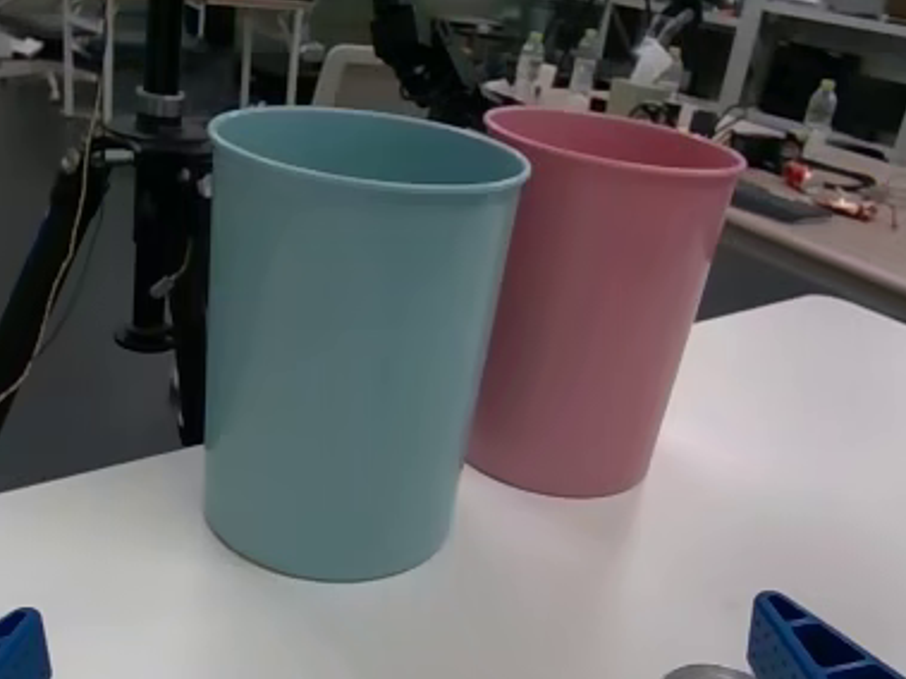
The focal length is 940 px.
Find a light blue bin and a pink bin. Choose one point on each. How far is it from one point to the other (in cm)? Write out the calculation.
Light blue bin: at (345, 340), depth: about 44.0 cm
Pink bin: at (594, 300), depth: about 55.4 cm
Offset in the image plane: about 14.1 cm
Depth offset = 55.4 - 44.0 = 11.4 cm
Distance = sqrt(offset in the image plane^2 + depth offset^2) = sqrt(14.1^2 + 11.4^2) = 18.1 cm
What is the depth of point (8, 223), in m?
3.451
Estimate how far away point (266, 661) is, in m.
0.446
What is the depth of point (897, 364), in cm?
91.5
